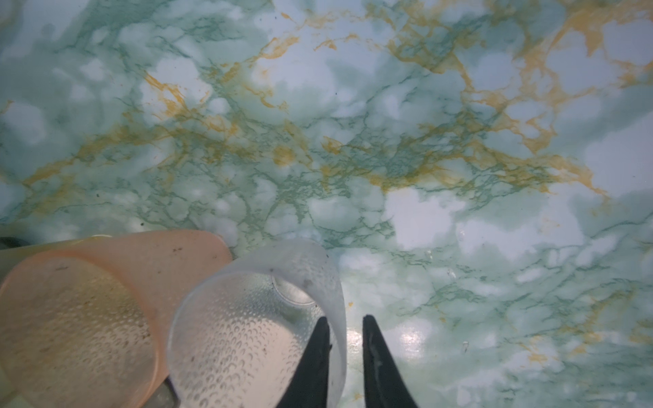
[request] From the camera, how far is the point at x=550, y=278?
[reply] ~0.160 metres
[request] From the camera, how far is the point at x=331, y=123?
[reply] ~0.156 metres
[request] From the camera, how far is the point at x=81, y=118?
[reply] ~0.164 metres
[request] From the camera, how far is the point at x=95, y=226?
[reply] ~0.173 metres
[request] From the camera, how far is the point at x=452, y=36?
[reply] ~0.146 metres
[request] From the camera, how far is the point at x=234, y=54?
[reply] ~0.154 metres
